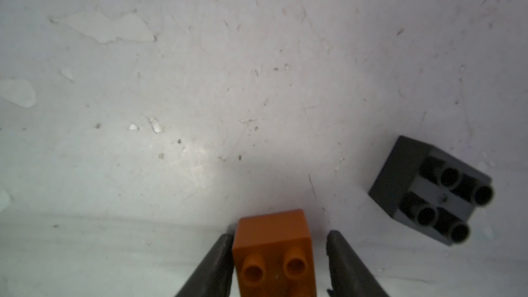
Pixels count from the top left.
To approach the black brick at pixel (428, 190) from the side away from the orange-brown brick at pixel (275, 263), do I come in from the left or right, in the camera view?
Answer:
right
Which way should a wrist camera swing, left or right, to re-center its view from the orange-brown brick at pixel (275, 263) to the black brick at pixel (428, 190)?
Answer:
right
